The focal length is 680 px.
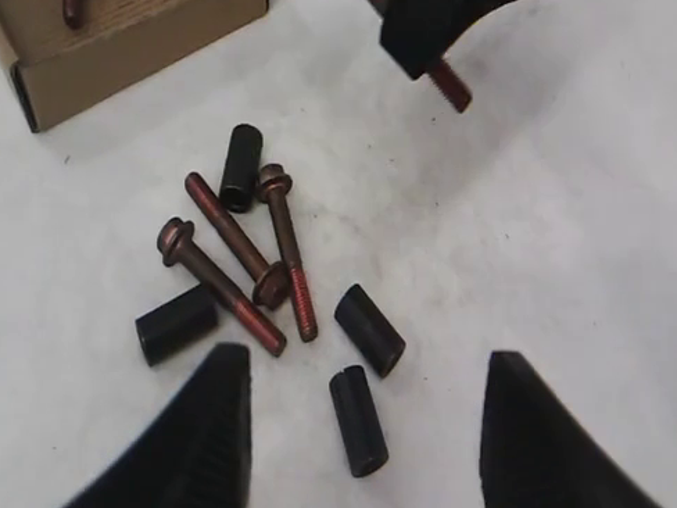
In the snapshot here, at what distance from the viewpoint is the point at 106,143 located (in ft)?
1.08

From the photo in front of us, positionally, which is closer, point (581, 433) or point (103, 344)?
point (581, 433)

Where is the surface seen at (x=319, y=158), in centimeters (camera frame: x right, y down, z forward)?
(-0.9, -4.7, 33.8)

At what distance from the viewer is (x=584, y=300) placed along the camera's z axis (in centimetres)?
32.3

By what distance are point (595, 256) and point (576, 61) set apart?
5.03 inches

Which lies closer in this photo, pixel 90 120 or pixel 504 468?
pixel 504 468

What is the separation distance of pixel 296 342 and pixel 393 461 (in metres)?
0.06

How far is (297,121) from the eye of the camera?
0.35 m

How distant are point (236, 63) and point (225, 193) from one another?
91mm

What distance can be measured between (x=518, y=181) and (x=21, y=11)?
0.26 m

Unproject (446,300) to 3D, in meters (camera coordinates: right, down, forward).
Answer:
(0.049, 0.021, 0.314)

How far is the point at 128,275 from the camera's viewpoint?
303 mm

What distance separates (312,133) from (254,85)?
0.138 ft

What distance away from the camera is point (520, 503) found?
0.329 ft

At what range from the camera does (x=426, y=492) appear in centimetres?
27.5

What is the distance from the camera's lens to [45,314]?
0.954ft

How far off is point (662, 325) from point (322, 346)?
16.0cm

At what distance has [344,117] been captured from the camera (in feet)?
1.15

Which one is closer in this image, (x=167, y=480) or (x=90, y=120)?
(x=167, y=480)

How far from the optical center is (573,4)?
0.41 m

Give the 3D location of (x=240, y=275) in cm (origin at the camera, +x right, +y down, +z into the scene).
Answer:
(-4.3, 0.9, 30.3)
